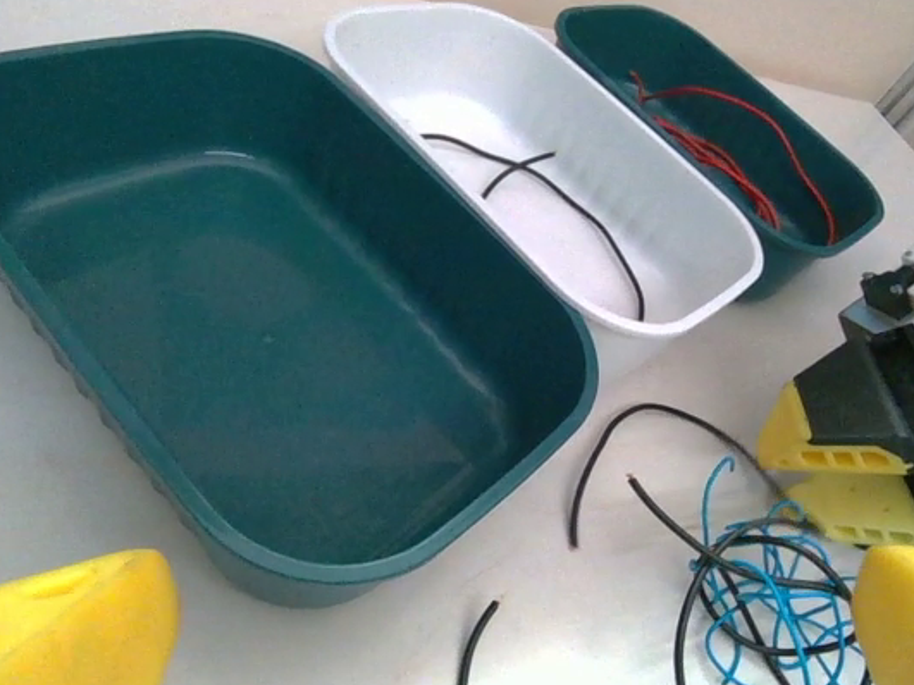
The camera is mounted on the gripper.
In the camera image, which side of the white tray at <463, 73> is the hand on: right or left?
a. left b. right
b
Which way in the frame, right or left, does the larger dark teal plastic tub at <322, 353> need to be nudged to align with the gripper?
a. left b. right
b
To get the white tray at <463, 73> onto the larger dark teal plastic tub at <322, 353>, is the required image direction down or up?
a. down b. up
a
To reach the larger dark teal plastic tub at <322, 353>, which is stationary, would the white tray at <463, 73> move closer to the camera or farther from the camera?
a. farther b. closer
b
